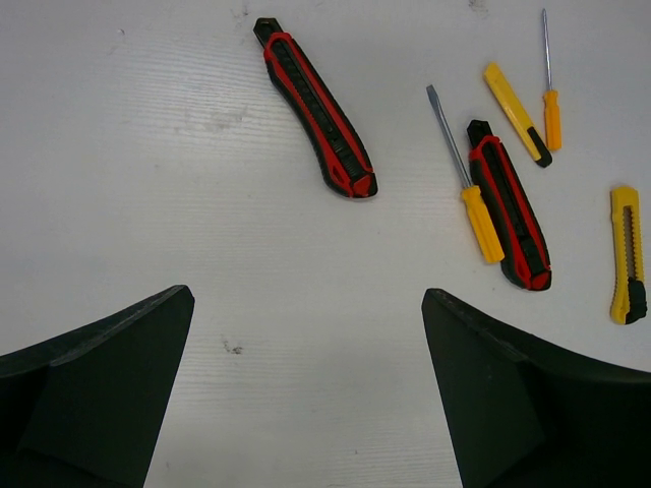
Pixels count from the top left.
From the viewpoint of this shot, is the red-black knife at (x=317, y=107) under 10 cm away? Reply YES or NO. NO.
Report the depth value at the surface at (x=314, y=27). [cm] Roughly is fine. 32 cm.
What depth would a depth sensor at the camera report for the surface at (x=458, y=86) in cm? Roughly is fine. 33 cm.
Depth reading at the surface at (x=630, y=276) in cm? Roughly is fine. 36 cm.
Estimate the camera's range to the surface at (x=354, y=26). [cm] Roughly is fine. 32 cm.
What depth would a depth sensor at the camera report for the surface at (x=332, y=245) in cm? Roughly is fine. 34 cm.
